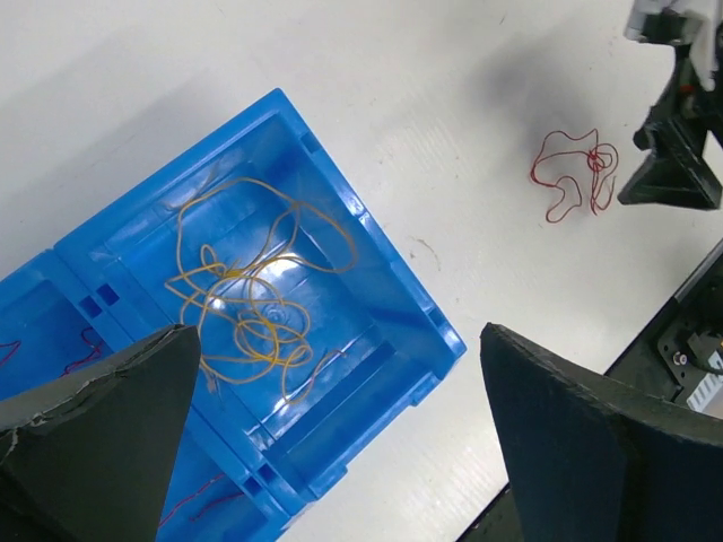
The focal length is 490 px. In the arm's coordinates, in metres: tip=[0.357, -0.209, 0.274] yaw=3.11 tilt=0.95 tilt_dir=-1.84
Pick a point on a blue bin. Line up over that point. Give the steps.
Blue bin: at (295, 443)
Spot straight below the gripper: (241, 308)
Offset right in the image ≈ 0.043 m
Offset up in the image ≈ -0.110 m
Image right, in the arm's axes = (cos(yaw), sin(yaw)) = (cos(3.11), sin(3.11)) = (-1.000, 0.032)
Image up, in the arm's axes = (-sin(yaw), cos(yaw)) = (-0.032, -1.000)
Move = offset right · image right + offset up · image up = 0.043 · (-1.000, 0.032) + (-0.110) · (-0.032, -1.000) = (-0.039, 0.111) m
Target = tip + move = (0.357, -0.209) + (-0.039, 0.111) = (0.318, -0.098) m
Length of the move = √((-0.039)² + 0.111²) = 0.118 m
Already lined up (within 0.02 m)? 0.118 ≥ 0.02, so no
